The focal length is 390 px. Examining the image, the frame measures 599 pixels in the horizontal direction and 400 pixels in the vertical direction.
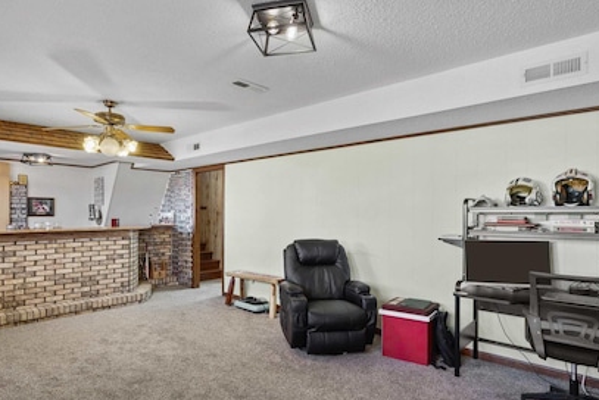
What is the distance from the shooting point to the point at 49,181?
668 cm

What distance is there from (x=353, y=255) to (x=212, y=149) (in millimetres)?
2481

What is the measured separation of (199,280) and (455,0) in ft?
20.3

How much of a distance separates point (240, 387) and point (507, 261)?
2.56 m

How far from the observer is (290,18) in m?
2.33

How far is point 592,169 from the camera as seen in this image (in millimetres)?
3468

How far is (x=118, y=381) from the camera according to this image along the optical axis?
3.04 meters

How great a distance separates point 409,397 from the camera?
9.81 ft

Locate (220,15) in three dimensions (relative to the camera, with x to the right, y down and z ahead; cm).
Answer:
(-50, -113, 237)

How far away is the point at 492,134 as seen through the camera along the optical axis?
3.94 meters

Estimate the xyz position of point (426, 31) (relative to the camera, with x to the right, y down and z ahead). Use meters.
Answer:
(0.82, -1.11, 2.69)

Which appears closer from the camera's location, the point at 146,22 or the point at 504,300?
the point at 146,22

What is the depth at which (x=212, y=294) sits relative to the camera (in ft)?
20.9

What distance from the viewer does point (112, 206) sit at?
21.9 feet

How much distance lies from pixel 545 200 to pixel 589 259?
1.90ft

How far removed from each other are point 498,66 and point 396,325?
7.77ft

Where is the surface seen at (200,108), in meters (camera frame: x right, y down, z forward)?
(-1.13, -1.03, 4.32)

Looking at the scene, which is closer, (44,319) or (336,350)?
(336,350)

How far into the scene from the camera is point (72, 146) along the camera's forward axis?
527 cm

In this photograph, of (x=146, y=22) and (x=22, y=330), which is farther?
(x=22, y=330)

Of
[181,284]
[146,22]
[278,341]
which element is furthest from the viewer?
[181,284]

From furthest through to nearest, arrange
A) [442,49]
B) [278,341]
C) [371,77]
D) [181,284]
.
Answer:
[181,284] → [278,341] → [371,77] → [442,49]

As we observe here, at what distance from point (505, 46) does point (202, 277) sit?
20.7ft
